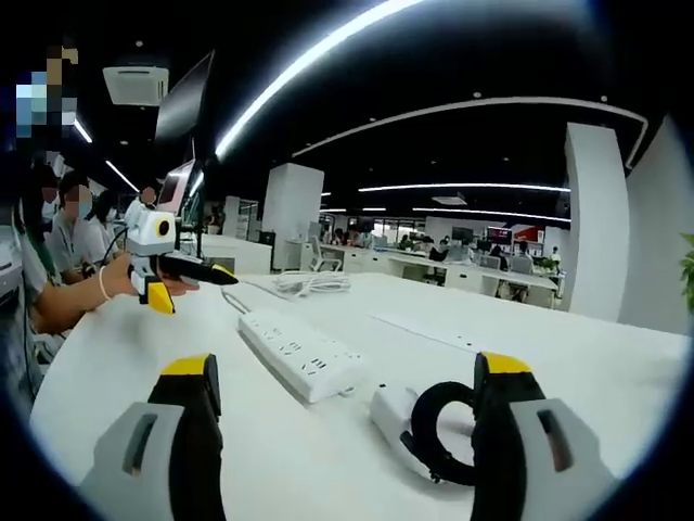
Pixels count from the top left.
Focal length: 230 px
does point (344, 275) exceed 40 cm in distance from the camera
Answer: yes
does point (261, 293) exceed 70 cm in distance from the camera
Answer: no
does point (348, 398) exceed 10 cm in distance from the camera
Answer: yes
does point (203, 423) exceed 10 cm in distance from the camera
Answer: no
